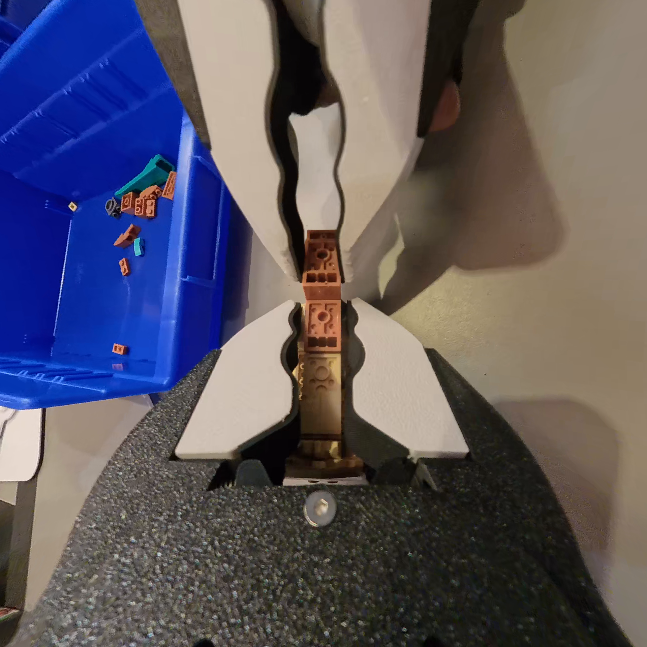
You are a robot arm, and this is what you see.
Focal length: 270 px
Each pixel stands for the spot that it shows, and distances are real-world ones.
distance from point (515,67) to point (406,119) = 0.121 m
point (406,119) camera depth = 0.078 m
point (515,67) z-depth = 0.139 m
point (252,255) distance from viewpoint = 0.203 m
depth to point (66,26) = 0.155 m
which nearer point (168,369) or point (238,337) = Point (238,337)
